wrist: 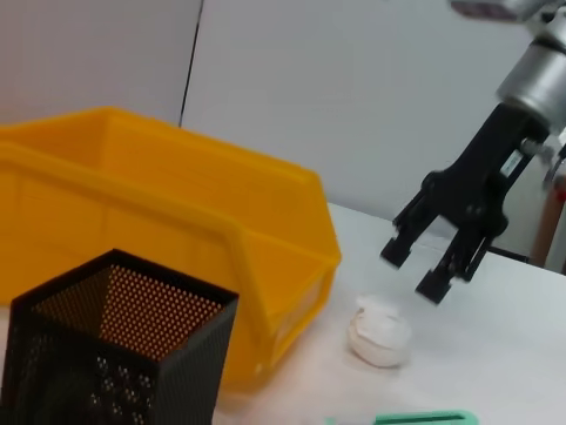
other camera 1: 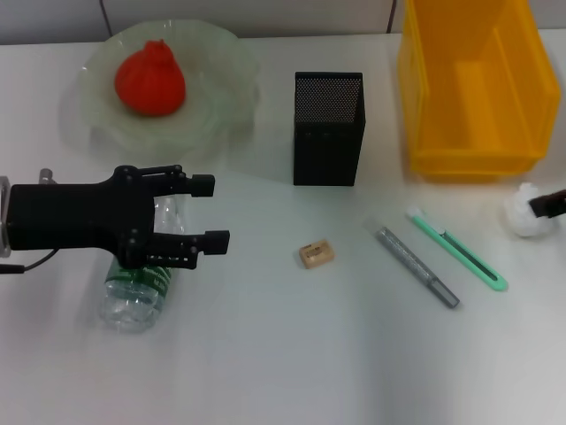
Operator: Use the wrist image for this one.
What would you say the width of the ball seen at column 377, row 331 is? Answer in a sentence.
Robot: It measures about 4.5 cm.
